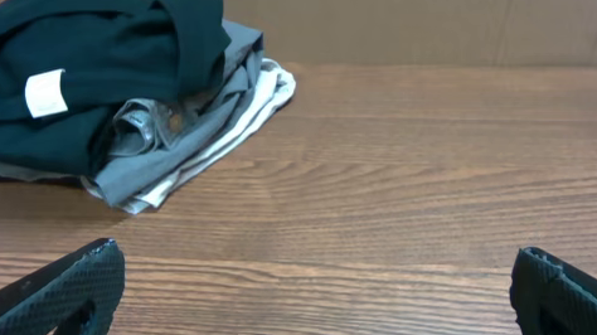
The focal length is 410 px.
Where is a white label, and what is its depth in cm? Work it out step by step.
Location: (43, 86)
Opposite edges: (25, 98), (59, 90)
Span in pixels = sqrt((59 - 25)^2 + (98 - 90)^2) = 35 px
Physical span: about 2.6 cm
Distance from the camera = focal length * physical span / span in pixels = 410 * 2.6 / 35 = 30.5 cm
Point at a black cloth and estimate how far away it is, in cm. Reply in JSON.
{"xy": [135, 42], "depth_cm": 33.4}
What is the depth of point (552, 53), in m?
0.603
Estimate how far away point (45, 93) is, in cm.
30.2
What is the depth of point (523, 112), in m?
0.491
